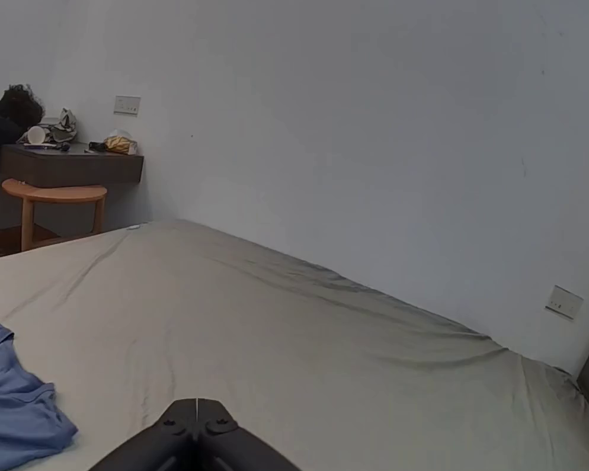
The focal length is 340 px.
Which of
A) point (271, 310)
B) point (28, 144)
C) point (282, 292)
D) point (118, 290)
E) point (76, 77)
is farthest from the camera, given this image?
point (76, 77)

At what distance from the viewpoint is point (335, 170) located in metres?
1.31

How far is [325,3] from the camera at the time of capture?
3.929 ft

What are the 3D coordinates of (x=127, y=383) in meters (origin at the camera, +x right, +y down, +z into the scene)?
(-0.266, 0.248, 0.470)

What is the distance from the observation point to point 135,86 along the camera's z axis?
1481 mm

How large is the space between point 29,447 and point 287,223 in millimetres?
1205

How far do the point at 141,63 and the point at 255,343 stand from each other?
58.93 inches

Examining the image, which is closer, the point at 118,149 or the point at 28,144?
the point at 28,144

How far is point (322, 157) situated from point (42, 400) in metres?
1.21

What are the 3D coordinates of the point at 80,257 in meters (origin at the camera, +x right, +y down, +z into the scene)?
(-0.612, 0.057, 0.829)

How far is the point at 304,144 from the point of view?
4.346 feet

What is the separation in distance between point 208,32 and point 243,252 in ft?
3.32

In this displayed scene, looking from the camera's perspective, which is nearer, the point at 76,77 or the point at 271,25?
the point at 271,25

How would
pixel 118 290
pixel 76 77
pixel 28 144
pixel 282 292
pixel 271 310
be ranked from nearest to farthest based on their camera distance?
pixel 118 290
pixel 271 310
pixel 282 292
pixel 28 144
pixel 76 77

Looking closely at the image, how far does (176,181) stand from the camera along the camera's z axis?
59.41 inches

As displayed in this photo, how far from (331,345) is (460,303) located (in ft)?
2.35

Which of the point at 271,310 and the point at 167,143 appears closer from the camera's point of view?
the point at 271,310

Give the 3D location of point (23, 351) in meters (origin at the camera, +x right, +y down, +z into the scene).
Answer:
(-0.461, 0.202, 0.425)

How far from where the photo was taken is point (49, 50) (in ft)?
5.05

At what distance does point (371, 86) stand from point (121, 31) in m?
1.33

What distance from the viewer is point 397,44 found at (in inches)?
45.77

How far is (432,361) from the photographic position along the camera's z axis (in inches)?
35.02

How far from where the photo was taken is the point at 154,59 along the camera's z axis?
56.29 inches
